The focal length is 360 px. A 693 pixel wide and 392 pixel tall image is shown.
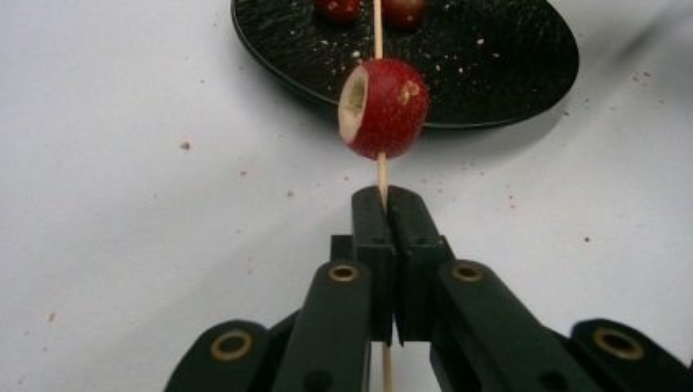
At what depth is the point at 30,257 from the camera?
0.429ft

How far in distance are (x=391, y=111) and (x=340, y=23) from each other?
0.161 metres

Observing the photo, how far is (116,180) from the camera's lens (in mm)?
153

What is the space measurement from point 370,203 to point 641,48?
294mm

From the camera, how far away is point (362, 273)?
7.1 cm

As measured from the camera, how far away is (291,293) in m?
0.132

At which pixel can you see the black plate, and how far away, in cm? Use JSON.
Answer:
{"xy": [497, 74], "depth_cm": 20.5}

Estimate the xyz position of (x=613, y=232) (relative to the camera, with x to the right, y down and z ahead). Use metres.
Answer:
(0.123, 0.017, 0.162)

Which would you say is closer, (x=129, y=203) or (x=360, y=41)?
(x=129, y=203)

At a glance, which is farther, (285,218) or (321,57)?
(321,57)

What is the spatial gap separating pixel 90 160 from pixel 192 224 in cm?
6.0

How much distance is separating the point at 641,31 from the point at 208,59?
1.064 feet

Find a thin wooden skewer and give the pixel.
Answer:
(380, 173)

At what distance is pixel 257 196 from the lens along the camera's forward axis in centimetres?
15.5

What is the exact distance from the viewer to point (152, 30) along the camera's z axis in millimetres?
216

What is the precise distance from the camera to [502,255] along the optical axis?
0.150 meters

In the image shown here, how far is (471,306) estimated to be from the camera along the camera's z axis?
0.060 m

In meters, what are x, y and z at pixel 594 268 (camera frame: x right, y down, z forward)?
(0.106, 0.031, 0.150)

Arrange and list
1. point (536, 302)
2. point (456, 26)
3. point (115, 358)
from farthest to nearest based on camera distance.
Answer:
point (456, 26) → point (536, 302) → point (115, 358)
